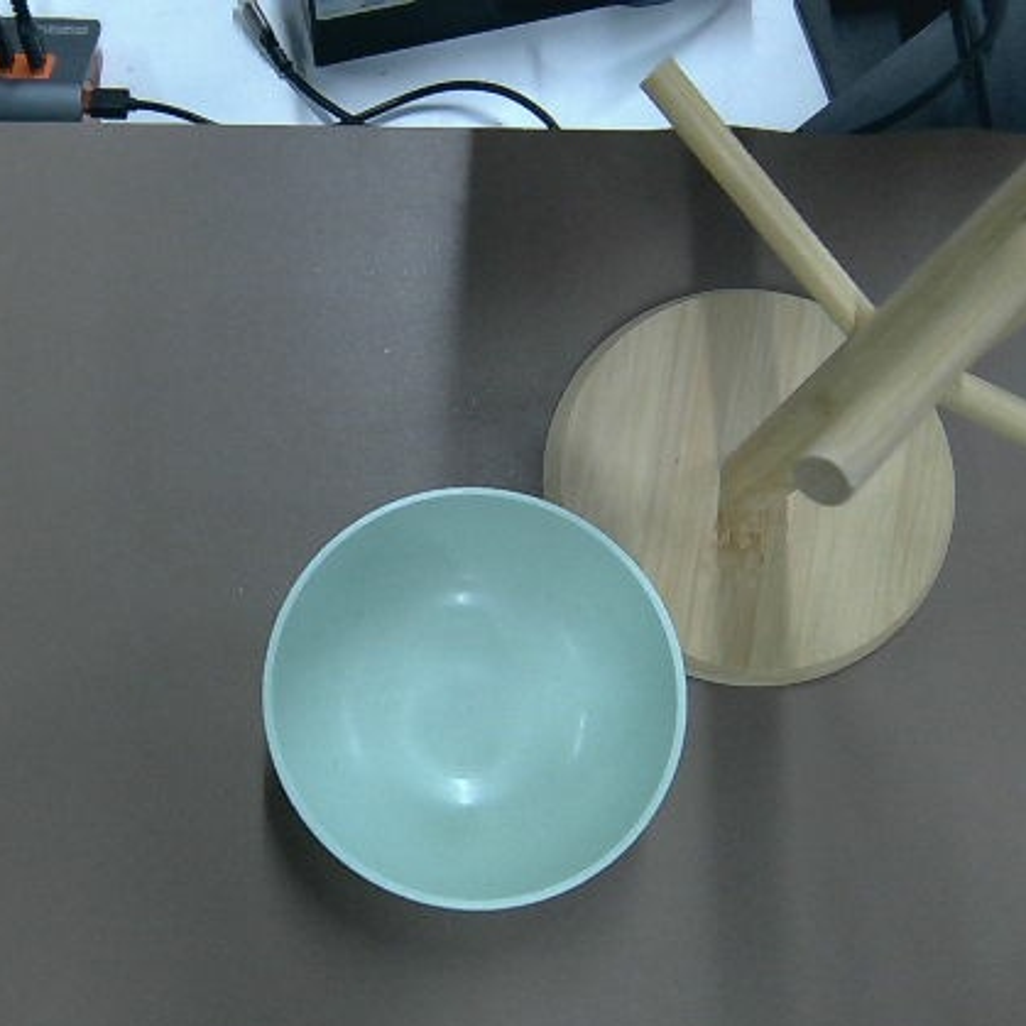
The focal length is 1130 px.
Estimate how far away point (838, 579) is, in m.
0.409
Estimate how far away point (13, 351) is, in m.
0.444
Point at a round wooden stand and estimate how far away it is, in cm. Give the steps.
Location: (782, 593)
Endpoints: (633, 322), (889, 635)
Size in the image = √((889 − 633)² + (635 − 322)²) = 404 px
Real size ≈ 14.7 cm
Depth = focal length × real size ÷ size in the image = 1130 × 14.7 ÷ 404 = 41.1 cm
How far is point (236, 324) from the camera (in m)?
0.443
